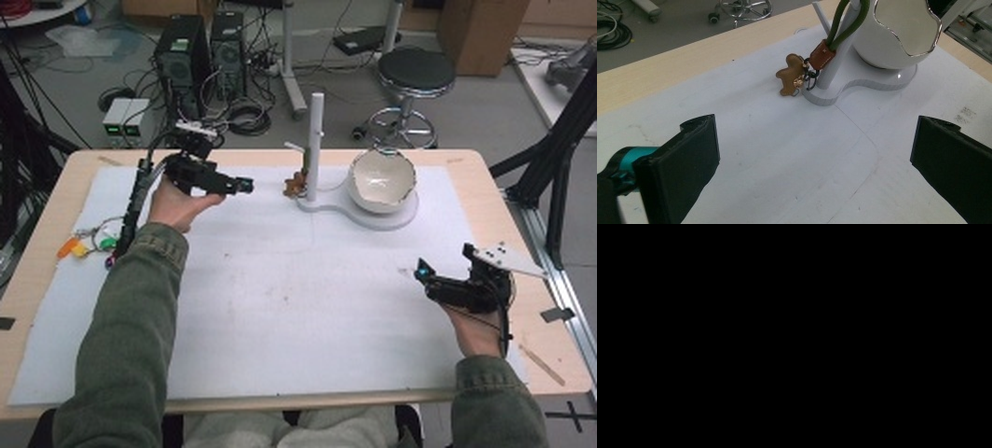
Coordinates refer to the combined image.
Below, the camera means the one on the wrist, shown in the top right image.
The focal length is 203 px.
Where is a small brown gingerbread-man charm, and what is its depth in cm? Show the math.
Pixel: (792, 76)
Opposite edges: (780, 93), (798, 55)
Span in the image = √((798 − 780)² + (93 − 55)²) = 42 px
Actual span ≈ 5.6 cm
Distance = focal length × actual span / span in the image = 203 × 5.6 / 42 = 27.1 cm
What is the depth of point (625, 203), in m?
0.182
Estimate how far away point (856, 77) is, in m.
0.311
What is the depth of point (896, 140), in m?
0.281
